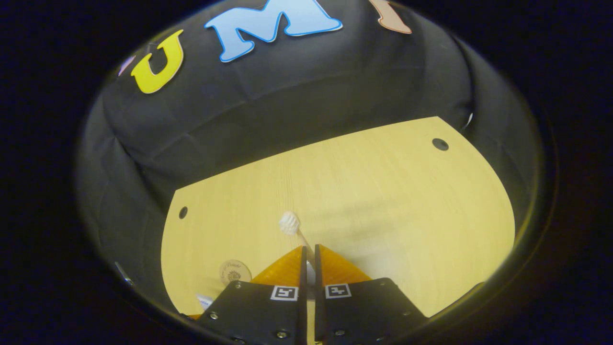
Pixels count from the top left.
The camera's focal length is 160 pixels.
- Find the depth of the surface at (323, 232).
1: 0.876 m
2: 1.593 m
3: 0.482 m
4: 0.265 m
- 4
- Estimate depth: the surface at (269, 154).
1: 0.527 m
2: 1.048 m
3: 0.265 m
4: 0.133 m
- 1
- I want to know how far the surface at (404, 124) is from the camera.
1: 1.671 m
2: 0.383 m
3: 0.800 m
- 2
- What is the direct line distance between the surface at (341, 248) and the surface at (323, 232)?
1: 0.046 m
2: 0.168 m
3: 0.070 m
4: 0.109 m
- 1
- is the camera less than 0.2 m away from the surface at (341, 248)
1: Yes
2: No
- 2
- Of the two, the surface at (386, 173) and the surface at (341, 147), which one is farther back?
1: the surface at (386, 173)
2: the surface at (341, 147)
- 2
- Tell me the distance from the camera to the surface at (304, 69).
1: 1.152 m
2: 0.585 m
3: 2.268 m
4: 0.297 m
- 4
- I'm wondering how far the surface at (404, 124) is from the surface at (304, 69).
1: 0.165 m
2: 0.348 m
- 2
